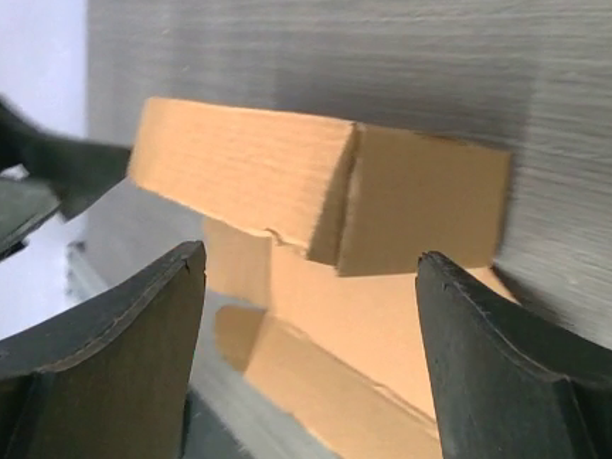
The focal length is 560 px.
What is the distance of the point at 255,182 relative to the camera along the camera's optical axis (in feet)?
0.70

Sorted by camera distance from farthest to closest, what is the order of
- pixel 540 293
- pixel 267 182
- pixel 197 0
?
1. pixel 197 0
2. pixel 540 293
3. pixel 267 182

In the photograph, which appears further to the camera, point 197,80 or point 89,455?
point 197,80

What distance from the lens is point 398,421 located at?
0.31m

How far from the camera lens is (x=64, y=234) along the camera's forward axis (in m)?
0.83

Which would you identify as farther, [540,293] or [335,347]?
[335,347]

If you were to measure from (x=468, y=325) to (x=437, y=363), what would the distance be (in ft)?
0.09

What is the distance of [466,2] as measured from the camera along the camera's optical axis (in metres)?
0.24

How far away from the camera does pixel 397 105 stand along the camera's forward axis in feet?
0.92

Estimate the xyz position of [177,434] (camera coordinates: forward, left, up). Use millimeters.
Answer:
(128, 29, -46)

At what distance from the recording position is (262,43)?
0.37m

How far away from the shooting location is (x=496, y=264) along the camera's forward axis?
24.7cm

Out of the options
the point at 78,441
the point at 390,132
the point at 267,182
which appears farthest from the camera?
the point at 267,182

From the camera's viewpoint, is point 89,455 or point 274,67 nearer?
point 89,455

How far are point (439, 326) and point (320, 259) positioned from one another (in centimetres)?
7.2

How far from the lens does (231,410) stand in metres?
0.46

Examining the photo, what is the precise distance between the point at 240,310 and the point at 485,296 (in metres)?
0.33

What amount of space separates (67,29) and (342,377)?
0.62 meters

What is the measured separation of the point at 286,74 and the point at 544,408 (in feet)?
1.03

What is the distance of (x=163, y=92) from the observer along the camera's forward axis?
50.8 cm

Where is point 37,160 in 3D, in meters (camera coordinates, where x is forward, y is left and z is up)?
(0.361, 0.175, 0.045)

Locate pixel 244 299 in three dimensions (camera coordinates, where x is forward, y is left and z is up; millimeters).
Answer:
(428, 46, -53)

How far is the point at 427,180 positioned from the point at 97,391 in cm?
14.9
